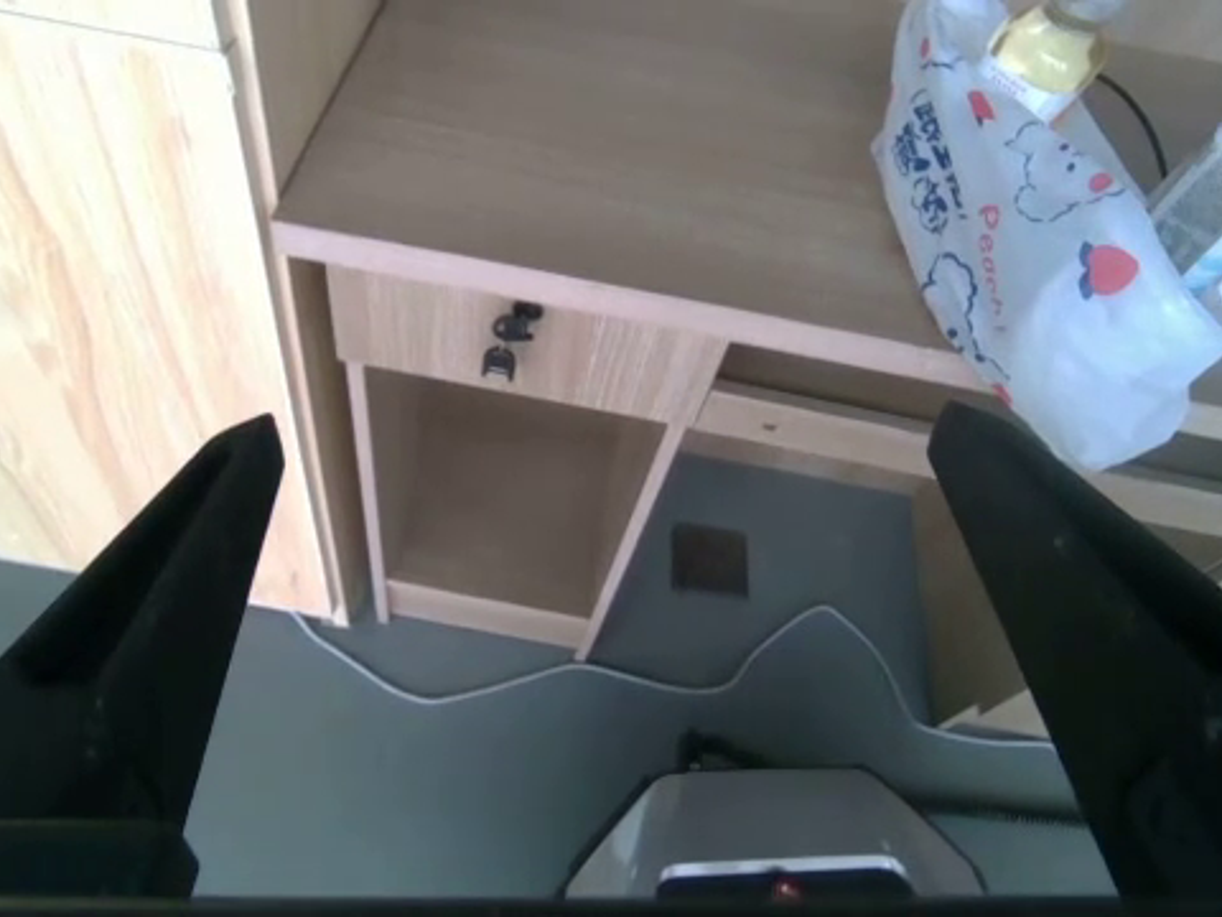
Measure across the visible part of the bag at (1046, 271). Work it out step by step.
True span ~ 30.6 cm
Opposite edges: (894, 53), (1165, 441)
Apparent span = sqrt((1165 - 894)**2 + (441 - 53)**2) = 473 px
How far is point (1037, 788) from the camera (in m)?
1.060
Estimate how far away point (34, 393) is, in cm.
71.8
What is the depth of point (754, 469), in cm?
129.5
